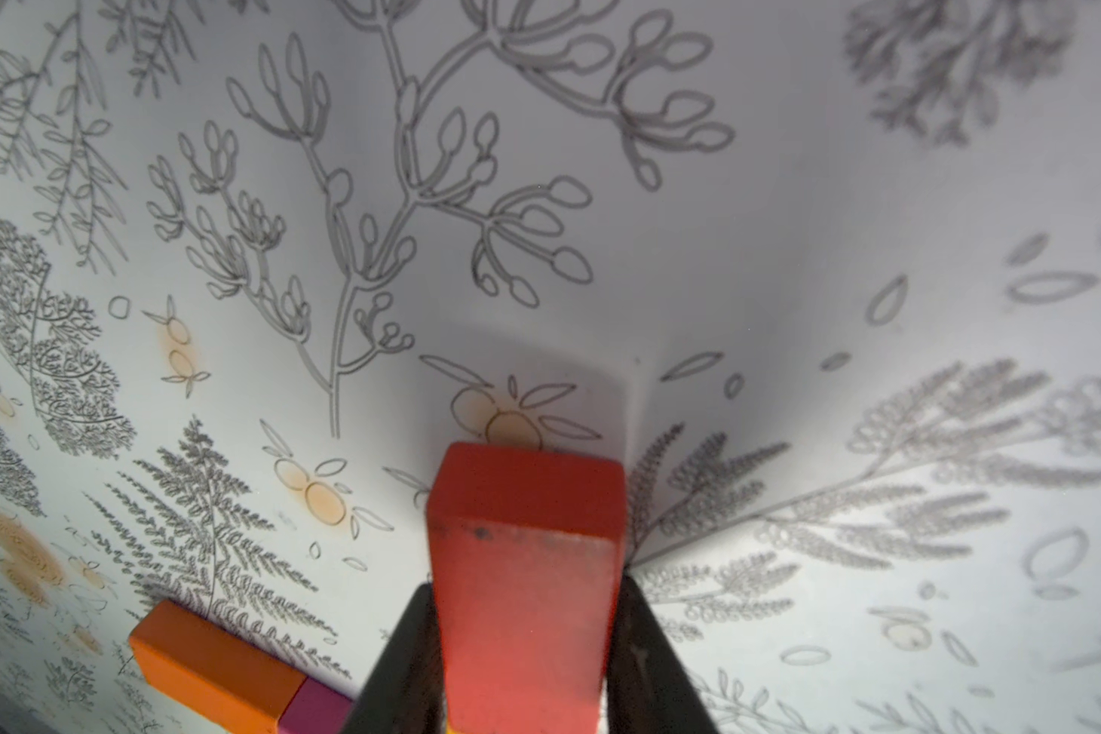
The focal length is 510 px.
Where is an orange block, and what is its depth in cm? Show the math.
Location: (208, 669)
Opposite edges: (198, 713), (242, 640)
Apparent span = sqrt((242 - 198)^2 + (713 - 640)^2) = 85 px
Physical span: about 2.7 cm
Distance = focal length * physical span / apparent span = 510 * 2.7 / 85 = 16.2 cm
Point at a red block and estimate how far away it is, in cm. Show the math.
Location: (525, 512)
Opposite edges: (433, 590), (613, 610)
Apparent span = sqrt((613 - 433)^2 + (610 - 590)^2) = 181 px
Physical span: about 2.9 cm
Distance = focal length * physical span / apparent span = 510 * 2.9 / 181 = 8.2 cm
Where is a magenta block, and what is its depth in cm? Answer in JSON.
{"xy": [309, 726], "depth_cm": 15.0}
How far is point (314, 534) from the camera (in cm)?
12.5
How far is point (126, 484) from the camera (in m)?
0.149
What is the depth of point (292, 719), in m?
0.151
